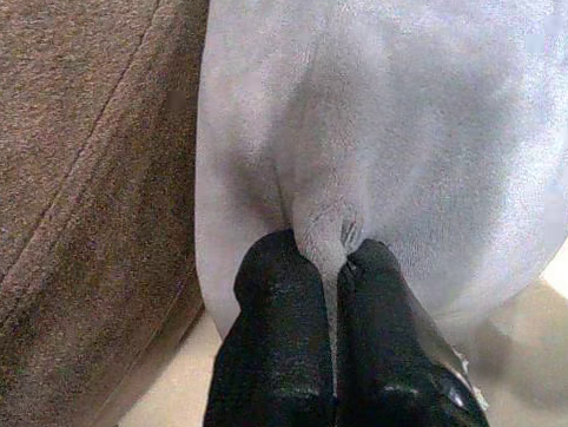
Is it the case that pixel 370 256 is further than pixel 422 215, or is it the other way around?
pixel 422 215

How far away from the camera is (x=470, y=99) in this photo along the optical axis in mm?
99

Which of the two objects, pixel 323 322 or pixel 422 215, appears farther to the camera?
pixel 422 215

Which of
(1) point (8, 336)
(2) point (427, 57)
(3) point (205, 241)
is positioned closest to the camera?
(2) point (427, 57)

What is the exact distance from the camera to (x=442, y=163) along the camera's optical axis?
10.2 cm

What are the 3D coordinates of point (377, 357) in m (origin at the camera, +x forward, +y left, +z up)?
(0.063, -0.012, -0.019)

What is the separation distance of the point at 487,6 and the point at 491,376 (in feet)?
1.595

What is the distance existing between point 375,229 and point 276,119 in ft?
0.098

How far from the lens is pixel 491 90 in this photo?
0.101 metres

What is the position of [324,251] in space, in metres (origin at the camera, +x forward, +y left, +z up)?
(0.082, -0.007, -0.007)

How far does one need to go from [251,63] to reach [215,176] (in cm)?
2.7

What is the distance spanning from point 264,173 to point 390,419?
2.14 inches

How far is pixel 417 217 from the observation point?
10.4 cm

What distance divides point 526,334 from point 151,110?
18.72 inches

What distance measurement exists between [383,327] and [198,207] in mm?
68

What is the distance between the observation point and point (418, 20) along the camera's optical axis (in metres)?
0.095

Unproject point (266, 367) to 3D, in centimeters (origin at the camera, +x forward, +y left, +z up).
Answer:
(6.2, 0.2, -2.0)

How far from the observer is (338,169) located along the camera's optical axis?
8.8cm

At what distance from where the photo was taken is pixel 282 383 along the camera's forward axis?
2.40 inches

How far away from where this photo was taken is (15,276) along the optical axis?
0.157 m

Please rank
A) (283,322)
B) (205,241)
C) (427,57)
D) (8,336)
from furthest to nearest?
(8,336) → (205,241) → (427,57) → (283,322)

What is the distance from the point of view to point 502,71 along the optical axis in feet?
0.331

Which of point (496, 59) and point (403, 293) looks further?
point (496, 59)
